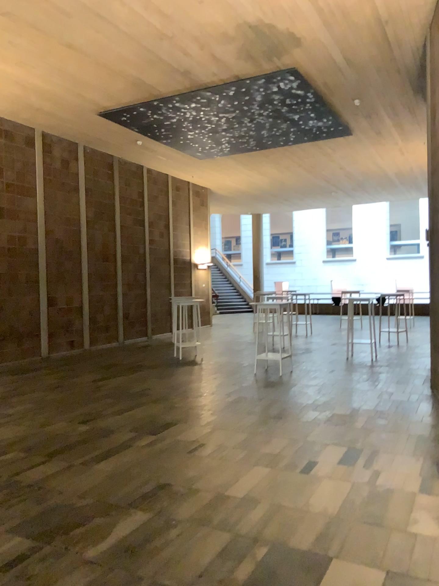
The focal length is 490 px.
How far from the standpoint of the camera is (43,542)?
2887 millimetres

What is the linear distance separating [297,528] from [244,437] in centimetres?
173

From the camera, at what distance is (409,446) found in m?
4.36

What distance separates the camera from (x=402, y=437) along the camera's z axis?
15.0ft

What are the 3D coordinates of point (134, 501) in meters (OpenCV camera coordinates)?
(-0.60, 1.47, 3.41)

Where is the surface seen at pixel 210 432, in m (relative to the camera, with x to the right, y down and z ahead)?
(-0.10, 1.41, 4.86)

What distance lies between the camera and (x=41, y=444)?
4539 millimetres

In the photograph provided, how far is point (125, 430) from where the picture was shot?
16.2 ft

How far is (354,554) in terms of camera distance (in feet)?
8.90

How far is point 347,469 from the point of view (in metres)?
3.91

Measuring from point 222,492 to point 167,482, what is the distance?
17.7 inches

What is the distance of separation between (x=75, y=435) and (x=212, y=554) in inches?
97.9

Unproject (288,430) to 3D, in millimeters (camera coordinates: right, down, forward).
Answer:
(676, 1387, 4855)

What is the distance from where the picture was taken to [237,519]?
3127 mm

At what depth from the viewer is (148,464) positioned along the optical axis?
4.09 metres
